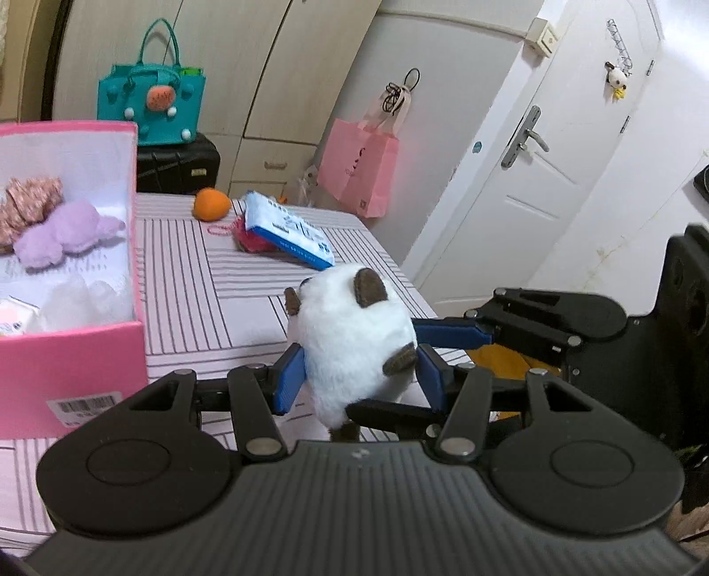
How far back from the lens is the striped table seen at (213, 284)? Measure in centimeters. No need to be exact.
31 centimeters

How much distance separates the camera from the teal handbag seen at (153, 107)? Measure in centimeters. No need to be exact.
63 centimeters

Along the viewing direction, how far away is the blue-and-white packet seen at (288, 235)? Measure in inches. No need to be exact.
14 inches

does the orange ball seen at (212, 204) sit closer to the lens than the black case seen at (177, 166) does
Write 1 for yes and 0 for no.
1

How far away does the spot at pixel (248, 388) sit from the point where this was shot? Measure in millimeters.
88 millimeters

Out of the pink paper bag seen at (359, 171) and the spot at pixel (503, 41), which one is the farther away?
the pink paper bag seen at (359, 171)

